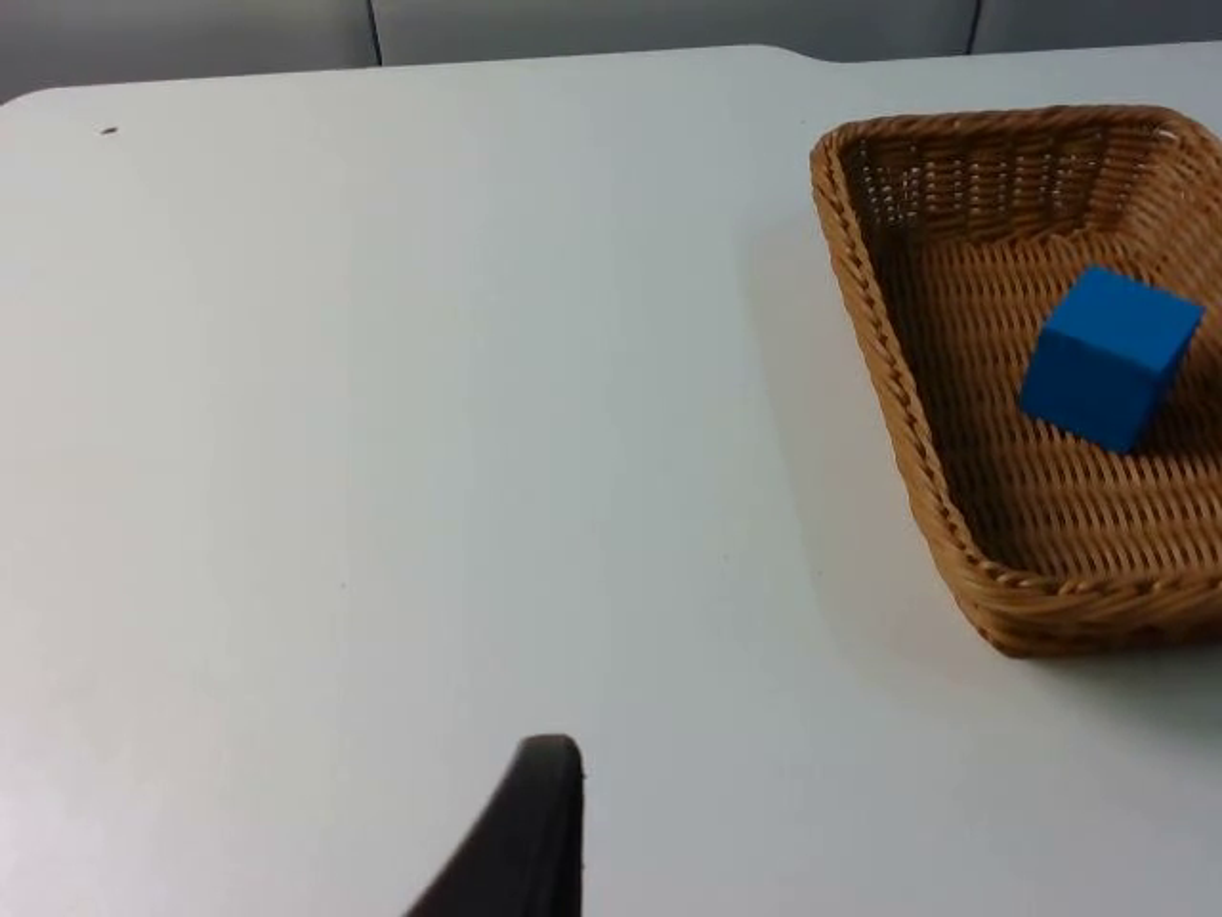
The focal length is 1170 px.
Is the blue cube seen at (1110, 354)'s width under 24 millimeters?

no

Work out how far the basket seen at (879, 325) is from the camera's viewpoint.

51.6 centimeters

